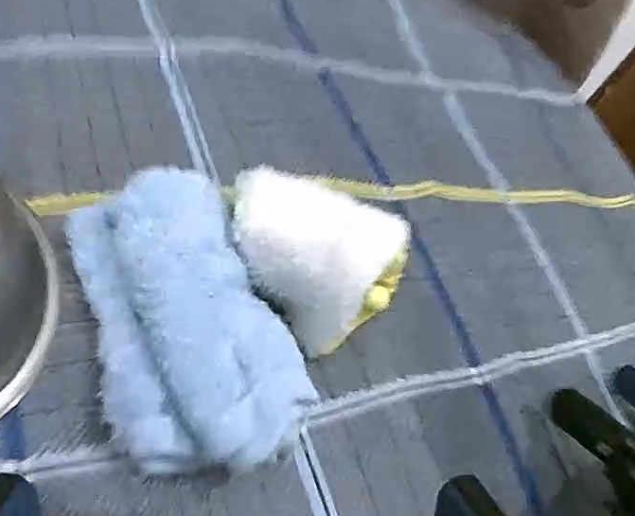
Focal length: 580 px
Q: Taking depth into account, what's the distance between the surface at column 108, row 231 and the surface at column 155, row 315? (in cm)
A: 4.4 cm.
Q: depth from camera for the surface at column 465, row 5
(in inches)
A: 20.5 in.
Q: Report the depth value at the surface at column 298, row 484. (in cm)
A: 19.8 cm.
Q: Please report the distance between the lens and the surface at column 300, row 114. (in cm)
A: 32.5 cm.
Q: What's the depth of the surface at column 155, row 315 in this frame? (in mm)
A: 181 mm.
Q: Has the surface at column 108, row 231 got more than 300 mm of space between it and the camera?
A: No.
